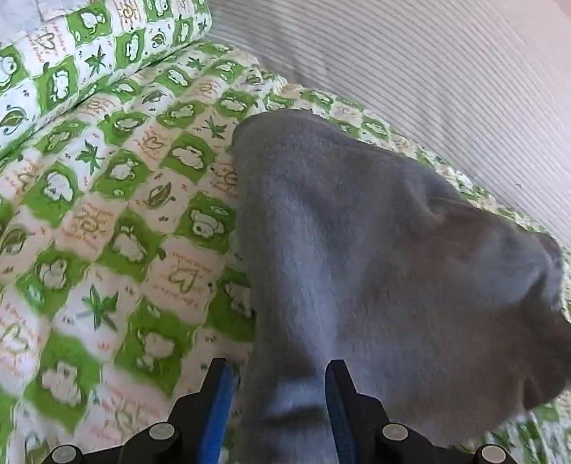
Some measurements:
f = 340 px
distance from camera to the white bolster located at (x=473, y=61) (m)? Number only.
0.375
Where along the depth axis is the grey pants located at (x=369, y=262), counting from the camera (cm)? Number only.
18.0
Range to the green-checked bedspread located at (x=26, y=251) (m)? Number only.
0.146
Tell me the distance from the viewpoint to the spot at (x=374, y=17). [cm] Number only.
39.0
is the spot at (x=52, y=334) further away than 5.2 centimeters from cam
Yes.
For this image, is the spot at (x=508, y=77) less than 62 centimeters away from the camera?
Yes.
